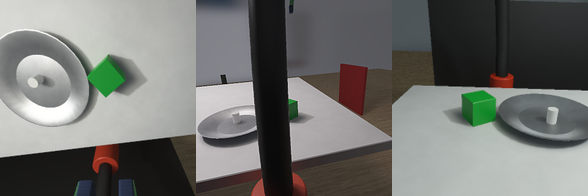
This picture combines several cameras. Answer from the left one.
Looking at this photo, is the plate seen at (44, 61) or the block seen at (107, 76) farther from where the picture was taken?

The plate

Based on this photo, what's the distance between the cylinder seen at (35, 80) and the block seen at (107, 76)? No need to be exact.

170mm

distance camera pixel (39, 102)
No need to be exact.

470mm

what depth is pixel (101, 141) at
No need to be exact.

499mm

Pixel (65, 106) nearer to the lens than pixel (164, 15)? Reply YES or NO.

NO

Depth of the cylinder seen at (35, 80) from the viewer? No need to be exact.

410mm

